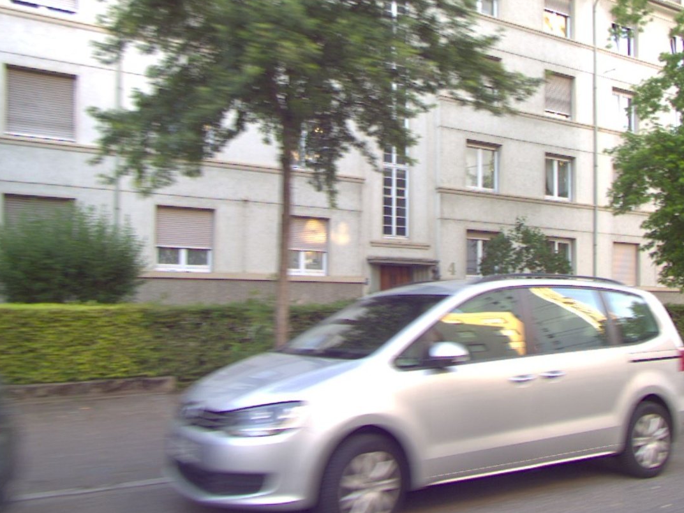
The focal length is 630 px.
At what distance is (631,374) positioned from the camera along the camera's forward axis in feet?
17.6

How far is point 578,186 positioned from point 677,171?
9.44 meters

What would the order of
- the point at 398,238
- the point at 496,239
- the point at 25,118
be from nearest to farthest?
the point at 25,118
the point at 496,239
the point at 398,238

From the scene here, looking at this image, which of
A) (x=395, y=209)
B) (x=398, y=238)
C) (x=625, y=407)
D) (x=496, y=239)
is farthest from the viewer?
(x=395, y=209)

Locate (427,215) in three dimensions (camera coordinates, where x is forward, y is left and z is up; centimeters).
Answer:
(2103, -284, 130)

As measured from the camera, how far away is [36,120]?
15.6 m

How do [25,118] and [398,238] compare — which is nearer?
[25,118]

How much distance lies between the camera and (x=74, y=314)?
8941 mm

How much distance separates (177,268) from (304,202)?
4199mm

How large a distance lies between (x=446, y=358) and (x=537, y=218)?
2016 cm

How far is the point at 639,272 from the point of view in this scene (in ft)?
84.7

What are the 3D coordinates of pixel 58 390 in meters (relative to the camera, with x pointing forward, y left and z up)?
(8.71, 3.95, -1.79)

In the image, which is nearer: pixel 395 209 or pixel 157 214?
pixel 157 214

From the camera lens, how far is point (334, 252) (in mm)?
19168

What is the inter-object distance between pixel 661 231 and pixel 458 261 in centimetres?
633

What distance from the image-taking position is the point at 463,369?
446cm

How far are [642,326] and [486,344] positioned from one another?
1768 millimetres

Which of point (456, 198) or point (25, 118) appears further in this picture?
point (456, 198)

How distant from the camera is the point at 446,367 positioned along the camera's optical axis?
171 inches

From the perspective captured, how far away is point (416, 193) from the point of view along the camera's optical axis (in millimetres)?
20965

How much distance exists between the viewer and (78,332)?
353 inches

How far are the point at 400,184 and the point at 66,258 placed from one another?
12.0m

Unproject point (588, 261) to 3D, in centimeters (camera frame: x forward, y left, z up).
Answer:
(2440, -961, -21)
